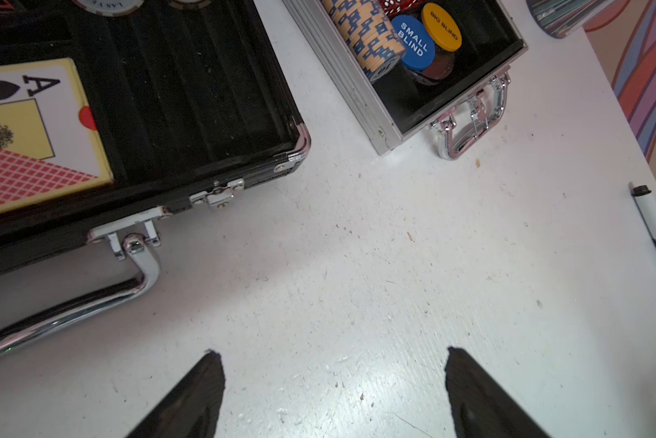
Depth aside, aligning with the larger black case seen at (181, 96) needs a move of 9.2 centimeters to the left and 6.2 centimeters up.
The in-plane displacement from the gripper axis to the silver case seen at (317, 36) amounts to 0.9 centimeters to the left and 9.4 centimeters up.
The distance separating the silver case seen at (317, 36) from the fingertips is 21.7 centimeters.
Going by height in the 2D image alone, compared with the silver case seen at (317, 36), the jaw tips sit lower.
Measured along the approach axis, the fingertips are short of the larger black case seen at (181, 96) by 12.7 centimeters.
